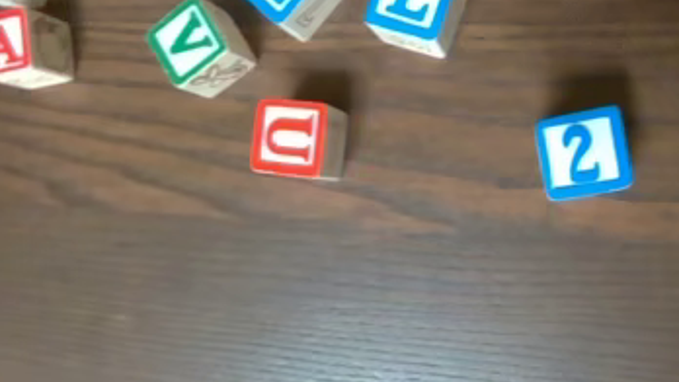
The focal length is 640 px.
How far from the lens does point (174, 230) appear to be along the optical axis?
306mm

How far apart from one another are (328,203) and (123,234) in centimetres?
10.7

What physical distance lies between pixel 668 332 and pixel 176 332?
0.712 ft

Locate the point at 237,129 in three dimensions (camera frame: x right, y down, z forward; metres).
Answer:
(-0.047, -0.028, 0.297)

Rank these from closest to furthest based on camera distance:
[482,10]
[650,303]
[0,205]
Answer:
1. [650,303]
2. [482,10]
3. [0,205]

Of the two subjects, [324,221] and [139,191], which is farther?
[139,191]

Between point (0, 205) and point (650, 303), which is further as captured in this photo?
point (0, 205)

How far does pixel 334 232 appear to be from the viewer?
0.28 m

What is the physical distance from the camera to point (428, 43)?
0.25 meters

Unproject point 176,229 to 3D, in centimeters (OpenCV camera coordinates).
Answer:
(-7.7, 1.8, 30.6)

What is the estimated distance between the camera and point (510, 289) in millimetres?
259

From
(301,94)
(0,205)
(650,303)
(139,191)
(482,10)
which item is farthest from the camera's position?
(0,205)

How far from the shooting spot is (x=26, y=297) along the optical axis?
331 millimetres

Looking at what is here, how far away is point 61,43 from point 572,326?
0.886 ft

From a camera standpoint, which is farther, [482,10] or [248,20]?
[248,20]

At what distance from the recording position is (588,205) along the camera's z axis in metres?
0.25

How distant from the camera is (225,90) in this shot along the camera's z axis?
0.983 ft

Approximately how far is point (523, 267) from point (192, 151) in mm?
161

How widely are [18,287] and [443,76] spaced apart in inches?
9.49

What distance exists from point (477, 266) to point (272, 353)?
0.10 m

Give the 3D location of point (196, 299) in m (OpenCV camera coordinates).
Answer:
(-0.068, 0.051, 0.302)

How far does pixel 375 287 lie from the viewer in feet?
0.91

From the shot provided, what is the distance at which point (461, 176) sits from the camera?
0.27m
